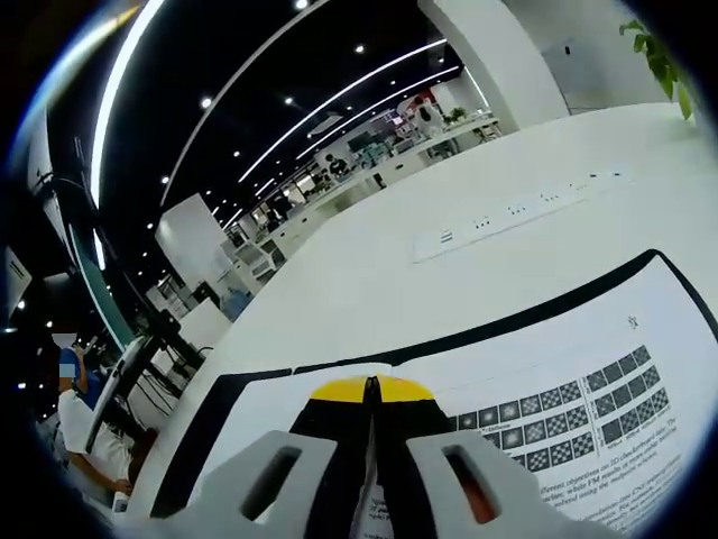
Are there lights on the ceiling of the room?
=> Yes, there are
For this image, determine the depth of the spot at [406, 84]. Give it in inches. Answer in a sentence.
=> The spot at [406, 84] sits about 178.4 inches away.
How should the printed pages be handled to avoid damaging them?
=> Gently, without creasing or tearing them
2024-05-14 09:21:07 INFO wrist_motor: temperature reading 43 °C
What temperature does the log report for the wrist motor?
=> The log reports a wrist motor temperature of 43 °C.
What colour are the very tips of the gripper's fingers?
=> Yellow
